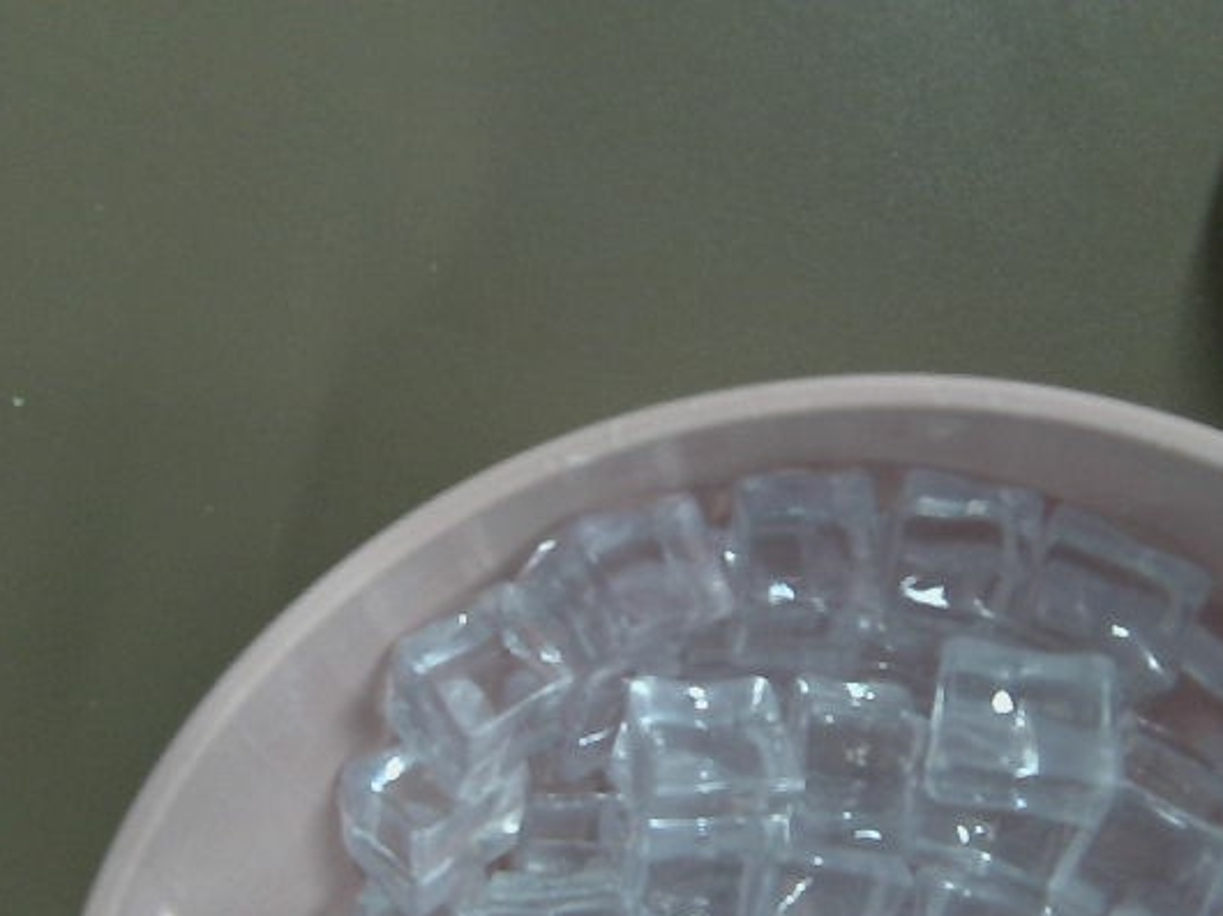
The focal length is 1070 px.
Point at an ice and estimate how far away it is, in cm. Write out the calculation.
Location: (1023, 739)
Edges: (932, 716), (1117, 744)
Apparent size = sqrt((1117 - 932)**2 + (744 - 716)**2) = 187 px
Real size ~ 2.6 cm
Distance = focal length * real size / apparent size = 1070 * 2.6 / 187 = 14.9 cm
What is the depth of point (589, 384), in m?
0.215
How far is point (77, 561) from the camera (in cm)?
22.2
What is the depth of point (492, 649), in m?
0.160
